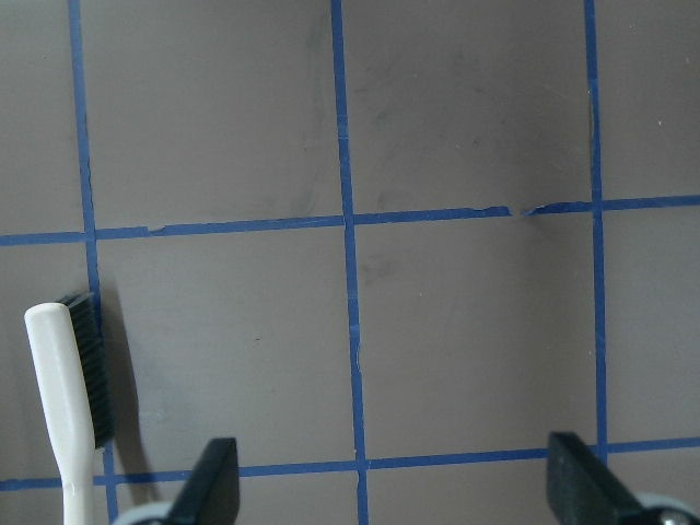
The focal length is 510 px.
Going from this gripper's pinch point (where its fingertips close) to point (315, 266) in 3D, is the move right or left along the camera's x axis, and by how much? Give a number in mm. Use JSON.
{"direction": "left", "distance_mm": 50}

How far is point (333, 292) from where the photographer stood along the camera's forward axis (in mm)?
483

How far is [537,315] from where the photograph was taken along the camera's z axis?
488 mm

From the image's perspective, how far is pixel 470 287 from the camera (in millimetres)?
485

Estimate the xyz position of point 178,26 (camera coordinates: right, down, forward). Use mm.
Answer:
(-164, -215, 466)

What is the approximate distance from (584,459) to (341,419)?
38.5 centimetres

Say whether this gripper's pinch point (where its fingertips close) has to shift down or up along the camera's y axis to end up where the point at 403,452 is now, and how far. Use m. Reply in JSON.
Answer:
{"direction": "down", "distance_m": 0.129}

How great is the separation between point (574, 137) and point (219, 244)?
352 mm

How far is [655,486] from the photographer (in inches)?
19.63

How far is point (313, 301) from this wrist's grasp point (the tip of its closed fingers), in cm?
32.9

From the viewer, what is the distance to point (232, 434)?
0.49 meters

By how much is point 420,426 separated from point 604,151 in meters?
0.32

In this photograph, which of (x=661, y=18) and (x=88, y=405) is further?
(x=661, y=18)

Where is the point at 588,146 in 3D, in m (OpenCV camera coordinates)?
(0.220, -0.107, 0.479)

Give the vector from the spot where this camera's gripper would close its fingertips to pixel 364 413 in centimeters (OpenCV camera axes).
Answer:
(-0.3, 9.0, 33.1)

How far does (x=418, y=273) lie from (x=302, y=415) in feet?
0.58

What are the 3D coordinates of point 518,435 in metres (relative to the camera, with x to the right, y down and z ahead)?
(0.159, 0.173, 0.494)

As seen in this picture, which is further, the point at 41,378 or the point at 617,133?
the point at 617,133

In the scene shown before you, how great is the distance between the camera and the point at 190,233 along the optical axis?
478 mm

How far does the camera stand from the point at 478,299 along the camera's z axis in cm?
48.6

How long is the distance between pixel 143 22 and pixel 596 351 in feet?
1.74

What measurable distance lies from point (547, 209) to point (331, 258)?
0.21 m

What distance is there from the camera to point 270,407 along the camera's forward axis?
19.25 inches

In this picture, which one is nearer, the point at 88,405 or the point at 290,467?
the point at 88,405

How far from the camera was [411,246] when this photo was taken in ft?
1.58
